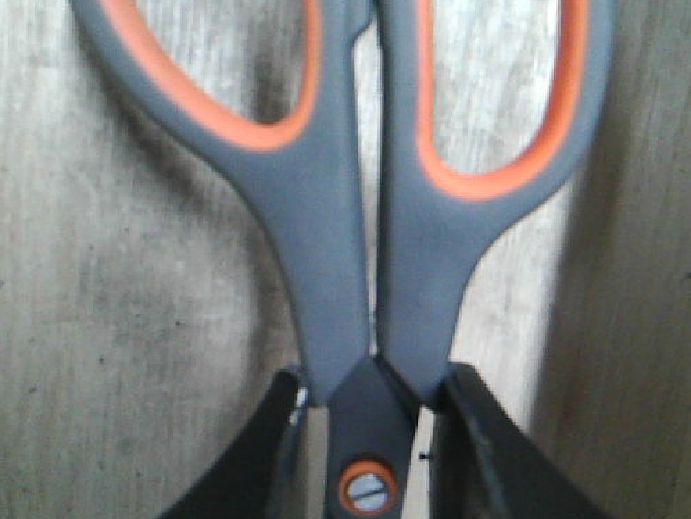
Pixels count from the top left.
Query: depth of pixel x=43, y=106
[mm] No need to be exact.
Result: 133 millimeters
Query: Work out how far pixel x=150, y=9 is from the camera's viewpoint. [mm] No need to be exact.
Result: 138 millimeters
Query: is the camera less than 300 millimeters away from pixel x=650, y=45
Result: Yes
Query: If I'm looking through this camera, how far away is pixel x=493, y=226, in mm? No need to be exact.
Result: 110 millimeters
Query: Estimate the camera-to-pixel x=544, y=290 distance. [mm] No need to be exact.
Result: 194 millimeters
